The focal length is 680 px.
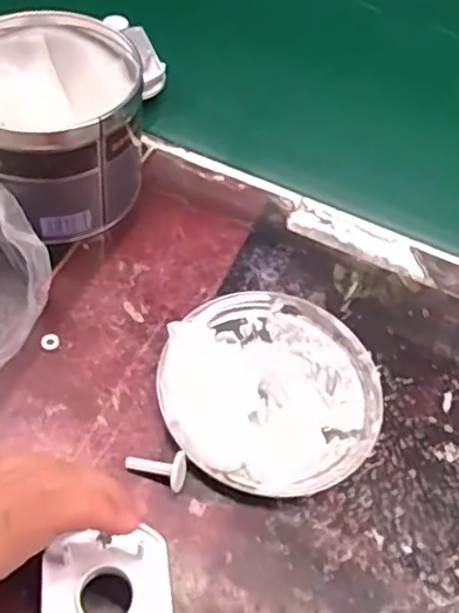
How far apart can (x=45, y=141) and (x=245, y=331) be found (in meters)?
0.172

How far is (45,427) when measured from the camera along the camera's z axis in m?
0.394

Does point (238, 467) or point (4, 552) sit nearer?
point (4, 552)

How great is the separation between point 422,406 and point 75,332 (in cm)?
21.7

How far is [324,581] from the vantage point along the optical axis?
0.363m

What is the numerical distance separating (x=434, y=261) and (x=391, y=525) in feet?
0.644

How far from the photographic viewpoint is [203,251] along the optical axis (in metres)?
0.477

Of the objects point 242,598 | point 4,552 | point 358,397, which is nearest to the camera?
point 4,552

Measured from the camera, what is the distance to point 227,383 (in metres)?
0.409

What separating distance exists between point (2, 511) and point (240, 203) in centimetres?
28.6

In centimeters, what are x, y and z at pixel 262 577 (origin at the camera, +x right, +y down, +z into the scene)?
(1.6, 13.5, 36.2)

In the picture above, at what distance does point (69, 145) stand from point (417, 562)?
0.298 m

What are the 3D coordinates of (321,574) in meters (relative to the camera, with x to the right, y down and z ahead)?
(0.046, 0.134, 0.365)

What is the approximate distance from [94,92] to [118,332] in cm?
17.9

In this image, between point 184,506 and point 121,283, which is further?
point 121,283

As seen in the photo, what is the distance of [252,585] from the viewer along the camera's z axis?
359 millimetres

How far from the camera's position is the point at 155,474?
0.376 meters

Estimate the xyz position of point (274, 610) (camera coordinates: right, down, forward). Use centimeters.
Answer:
(2.1, 14.7, 35.2)

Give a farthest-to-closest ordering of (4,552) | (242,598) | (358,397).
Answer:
1. (358,397)
2. (242,598)
3. (4,552)

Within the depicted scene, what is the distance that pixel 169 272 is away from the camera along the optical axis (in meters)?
0.462

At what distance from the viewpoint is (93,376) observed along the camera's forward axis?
410 mm

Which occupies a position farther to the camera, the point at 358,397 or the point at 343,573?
the point at 358,397

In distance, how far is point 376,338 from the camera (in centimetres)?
45.2
